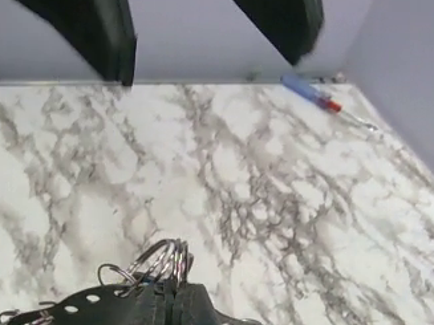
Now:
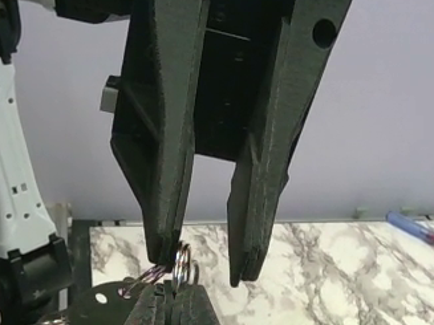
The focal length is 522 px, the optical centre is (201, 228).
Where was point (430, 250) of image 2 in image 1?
[322, 114]
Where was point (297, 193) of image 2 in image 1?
[191, 50]
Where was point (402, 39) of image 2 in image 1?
out of view
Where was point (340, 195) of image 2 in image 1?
[235, 54]
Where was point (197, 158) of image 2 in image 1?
hidden
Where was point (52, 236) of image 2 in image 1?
out of view
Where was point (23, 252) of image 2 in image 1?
out of view
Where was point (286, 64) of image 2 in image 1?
moved
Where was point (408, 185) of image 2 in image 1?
hidden
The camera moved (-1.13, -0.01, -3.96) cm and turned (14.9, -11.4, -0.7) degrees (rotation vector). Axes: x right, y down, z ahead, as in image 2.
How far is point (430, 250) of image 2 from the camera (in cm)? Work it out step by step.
Same point in image 1: (322, 114)
Lens distortion: small
Corrected for the turn = (322, 114) rotated by (-14.9, 11.4, 0.7) degrees = (435, 251)
Parallax in x = 435 - 430 = 5 px, too small to triangulate
Estimated depth ≈ 89.7 cm
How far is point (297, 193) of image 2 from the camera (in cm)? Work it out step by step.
Same point in image 1: (191, 50)
Lens distortion: small
Corrected for the turn = (191, 50) rotated by (-14.9, 11.4, 0.7) degrees = (296, 191)
Parallax in y = 191 - 193 = -2 px, too small to triangulate
Estimated depth ≈ 95.9 cm
